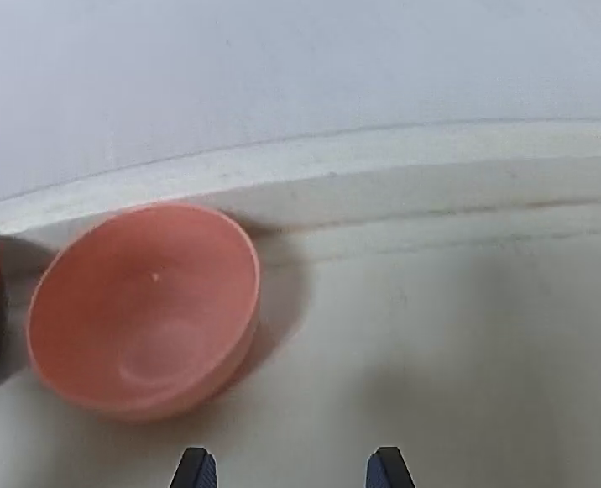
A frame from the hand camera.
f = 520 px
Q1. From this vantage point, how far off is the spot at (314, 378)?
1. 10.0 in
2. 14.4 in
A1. 1. 10.0 in

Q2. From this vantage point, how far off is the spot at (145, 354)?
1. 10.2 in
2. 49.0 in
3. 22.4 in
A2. 1. 10.2 in

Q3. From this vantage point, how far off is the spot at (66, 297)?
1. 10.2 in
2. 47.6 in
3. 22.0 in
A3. 1. 10.2 in

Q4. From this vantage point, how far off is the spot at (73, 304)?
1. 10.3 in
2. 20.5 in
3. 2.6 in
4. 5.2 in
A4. 1. 10.3 in

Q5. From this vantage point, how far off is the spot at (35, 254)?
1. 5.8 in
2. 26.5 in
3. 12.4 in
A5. 3. 12.4 in

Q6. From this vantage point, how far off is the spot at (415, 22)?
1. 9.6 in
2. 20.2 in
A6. 1. 9.6 in

